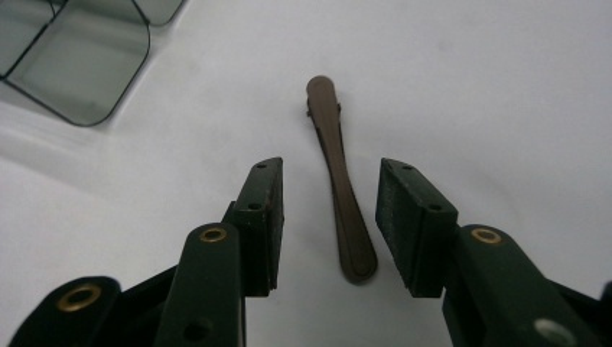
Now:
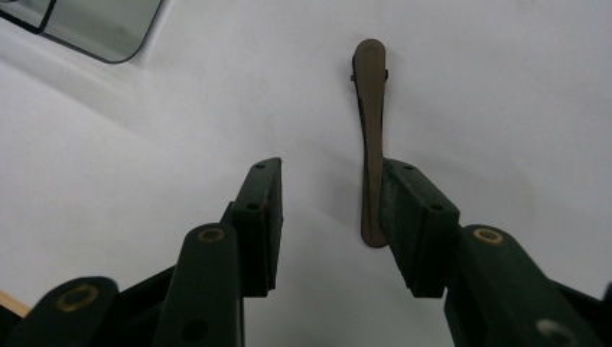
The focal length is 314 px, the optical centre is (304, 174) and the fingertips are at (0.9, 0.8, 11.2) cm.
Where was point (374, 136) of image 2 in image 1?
[337, 159]
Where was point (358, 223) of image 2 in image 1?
[336, 254]
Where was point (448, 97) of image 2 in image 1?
[401, 121]
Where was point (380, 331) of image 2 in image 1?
out of view
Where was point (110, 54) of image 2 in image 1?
[77, 118]
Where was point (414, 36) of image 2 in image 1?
[359, 78]
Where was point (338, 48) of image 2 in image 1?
[293, 95]
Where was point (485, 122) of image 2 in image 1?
[442, 137]
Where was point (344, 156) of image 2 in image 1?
[310, 188]
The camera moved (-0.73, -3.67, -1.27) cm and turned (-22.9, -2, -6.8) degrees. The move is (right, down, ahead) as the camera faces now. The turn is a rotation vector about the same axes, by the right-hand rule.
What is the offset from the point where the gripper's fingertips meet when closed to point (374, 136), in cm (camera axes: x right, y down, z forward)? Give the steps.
Same point in image 1: (337, 159)
Lens distortion: small
Corrected for the turn = (337, 159) rotated by (22.9, 2, 6.8) degrees = (362, 29)
Parallax in y = 29 − 136 = -107 px
Pixels from centre = 29 − 174 = -145 px
Depth = (focal length × move down − pixels from centre × move ahead) / parallax = (314 × (-3.67) − (-145) × (-1.27)) / (-107) = (-1152.38 − 184.15) / (-107) = -1336.53 / (-107) = 12.5 cm
Right of the camera = (x − centre x) × depth / focal length = (374 − 304) × 12.5 / 314 = 2.8 cm
Down from the camera = (y − centre y) × depth / focal length = (136 − 174) × 12.5 / 314 = -1.5 cm
From the fingertips = (right, down, depth) − fingertips = (2.8, -1.5, 12.5) − (0.9, 0.8, 11.2) = (1.9, -2.3, 1.3) cm
Is that point where the fingertips would close? no
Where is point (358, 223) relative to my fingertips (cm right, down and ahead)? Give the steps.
Same point in image 1: (336, 254)
Lens distortion: small
Corrected for the turn = (336, 254) rotated by (22.9, 2, 6.8) degrees = (344, 131)
Parallax in y = 131 − 223 = -92 px
Pixels from centre = 131 − 174 = -43 px
Depth = (focal length × move down − pixels from centre × move ahead) / parallax = (314 × (-3.67) − (-43) × (-1.27)) / (-92) = (-1152.38 − 54.61) / (-92) = -1206.99 / (-92) = 13.1 cm
Right of the camera = (x − centre x) × depth / focal length = (358 − 304) × 13.1 / 314 = 2.3 cm
Down from the camera = (y − centre y) × depth / focal length = (223 − 174) × 13.1 / 314 = 2.0 cm
From the fingertips = (right, down, depth) − fingertips = (2.3, 2.0, 13.1) − (0.9, 0.8, 11.2) = (1.4, 1.2, 1.9) cm
Is that point where the fingertips would close? maybe
